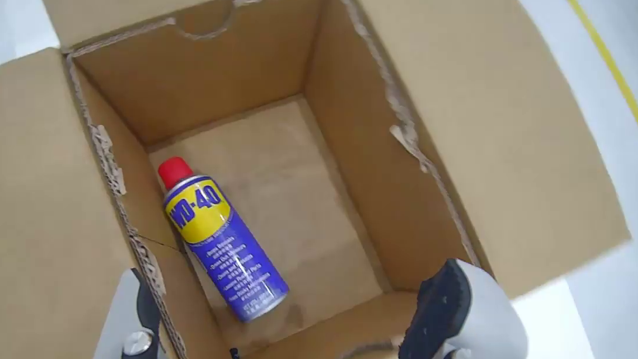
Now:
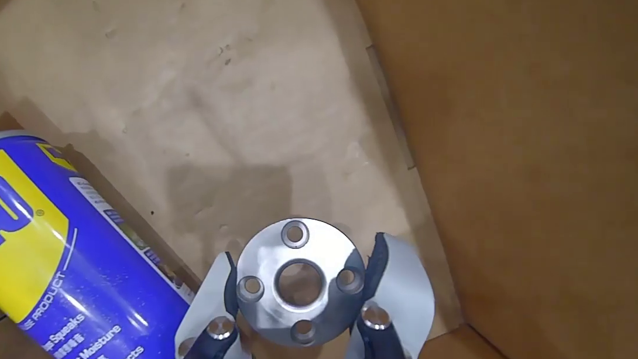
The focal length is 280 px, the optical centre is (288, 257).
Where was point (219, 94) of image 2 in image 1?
[279, 177]
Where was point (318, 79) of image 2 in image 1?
[317, 176]
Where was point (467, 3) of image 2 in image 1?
[362, 152]
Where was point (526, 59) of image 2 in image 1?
[375, 164]
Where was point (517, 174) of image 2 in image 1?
[383, 197]
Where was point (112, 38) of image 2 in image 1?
[239, 153]
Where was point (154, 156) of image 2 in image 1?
[248, 197]
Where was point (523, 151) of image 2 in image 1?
[381, 189]
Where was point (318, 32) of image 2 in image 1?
[318, 160]
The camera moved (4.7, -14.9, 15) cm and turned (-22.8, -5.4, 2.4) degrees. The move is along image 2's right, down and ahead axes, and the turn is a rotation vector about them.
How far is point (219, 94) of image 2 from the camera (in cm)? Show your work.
In image 1: (279, 177)
Lens distortion: small
Corrected for the turn = (279, 177) rotated by (22.8, 5.4, -2.4) degrees = (300, 32)
Parallax in x = 300 - 219 = 81 px
Pixels from centre = 300 - 288 = 12 px
Depth = (focal length · move right - pixels from centre · move ahead) / parallax = (280 · 4.7 - 12 · 15) / 81 = (1316 - 180) / 81 = 1136 / 81 = 14.0 cm
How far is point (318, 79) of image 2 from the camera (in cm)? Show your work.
In image 1: (317, 176)
Lens distortion: small
Corrected for the turn = (317, 176) rotated by (22.8, 5.4, -2.4) degrees = (348, 26)
Parallax in y = 26 - 79 = -53 px
Pixels from centre = 26 - 257 = -231 px
Depth = (focal length · move down - pixels from centre · move ahead) / parallax = (280 · (-14.9) - (-231) · 15) / (-53) = (-4172 - (-3465)) / (-53) = -707 / (-53) = 13.3 cm
